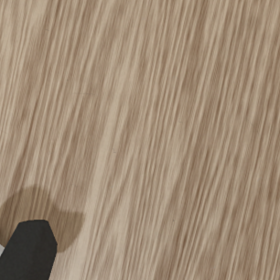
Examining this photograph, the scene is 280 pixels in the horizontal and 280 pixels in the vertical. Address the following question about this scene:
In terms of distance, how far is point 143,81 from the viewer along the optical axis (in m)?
0.18

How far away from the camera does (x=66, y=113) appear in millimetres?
193

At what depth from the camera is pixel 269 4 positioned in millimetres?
171

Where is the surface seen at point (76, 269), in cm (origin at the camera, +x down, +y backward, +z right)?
(5.9, -19.1, -2.8)

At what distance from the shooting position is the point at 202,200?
0.584 ft

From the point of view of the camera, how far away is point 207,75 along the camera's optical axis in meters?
0.18

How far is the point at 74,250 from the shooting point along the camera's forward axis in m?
0.19

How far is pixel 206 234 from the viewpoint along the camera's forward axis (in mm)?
178

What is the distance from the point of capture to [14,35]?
199mm

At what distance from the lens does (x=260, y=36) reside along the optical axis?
0.565 feet
